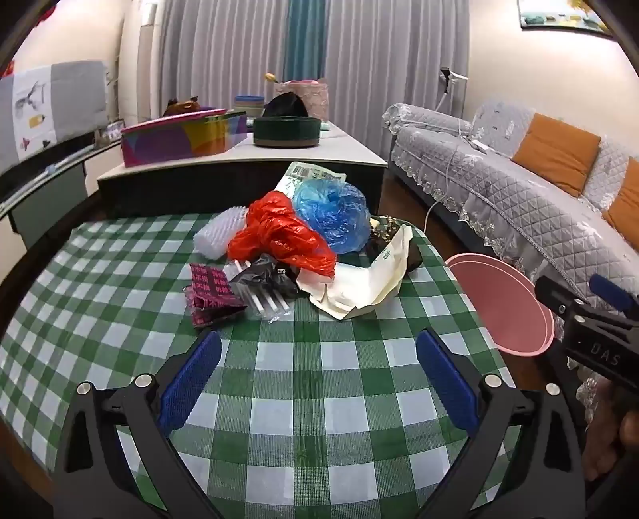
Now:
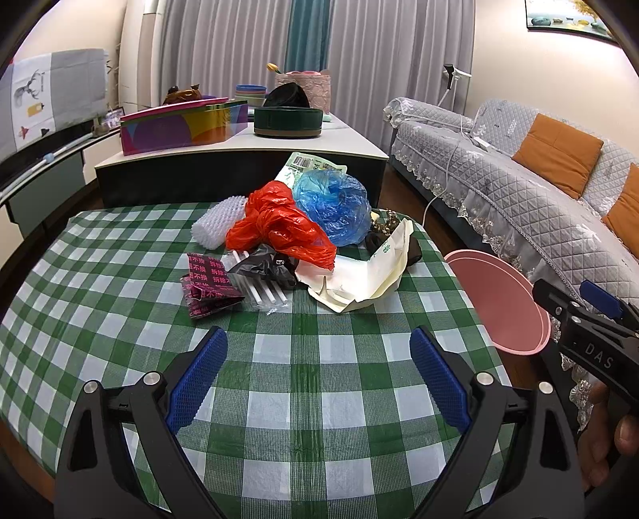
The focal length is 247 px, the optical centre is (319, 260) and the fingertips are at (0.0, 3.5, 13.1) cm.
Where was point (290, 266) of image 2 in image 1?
[291, 274]
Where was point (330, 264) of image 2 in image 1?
[330, 271]
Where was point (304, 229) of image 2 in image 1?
[305, 238]
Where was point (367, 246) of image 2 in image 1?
[368, 253]
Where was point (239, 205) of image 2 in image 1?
[240, 215]
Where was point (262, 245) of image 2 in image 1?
[264, 254]
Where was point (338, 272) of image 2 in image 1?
[339, 280]
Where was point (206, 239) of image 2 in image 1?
[208, 250]
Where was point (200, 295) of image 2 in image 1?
[202, 305]
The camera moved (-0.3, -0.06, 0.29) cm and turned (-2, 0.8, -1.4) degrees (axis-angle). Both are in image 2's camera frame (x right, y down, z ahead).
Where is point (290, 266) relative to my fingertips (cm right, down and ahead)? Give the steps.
In image 1: (291, 274)
Lens distortion: small
With the camera's turn undone = (291, 274) rotated by (2, -0.8, 1.4) degrees = (287, 265)
Parallax in x = 287 - 290 = -3 px, too small to triangulate
Depth by eye ≈ 26.5 cm
Right of the camera = (x - centre x) * depth / focal length = (290 - 319) * 26.5 / 247 = -3.1 cm
Down from the camera = (y - centre y) * depth / focal length = (266 - 260) * 26.5 / 247 = 0.6 cm
Offset = (right, down, depth) - fingertips = (-3.1, 0.6, 26.5) - (0.0, 3.5, 13.1) = (-3.1, -2.9, 13.4) cm
Would closing now pinch that exact spot? no
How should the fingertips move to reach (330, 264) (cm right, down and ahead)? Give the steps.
In image 1: (330, 271)
Lens distortion: small
With the camera's turn undone = (330, 271) rotated by (2, -0.8, 1.4) degrees = (326, 263)
Parallax in x = 326 - 330 = -4 px, too small to triangulate
Depth by eye ≈ 25.0 cm
Right of the camera = (x - centre x) * depth / focal length = (330 - 319) * 25.0 / 247 = 1.1 cm
Down from the camera = (y - centre y) * depth / focal length = (264 - 260) * 25.0 / 247 = 0.4 cm
Offset = (right, down, depth) - fingertips = (1.1, 0.4, 25.0) - (0.0, 3.5, 13.1) = (1.1, -3.1, 11.9) cm
Would closing now pinch that exact spot? no
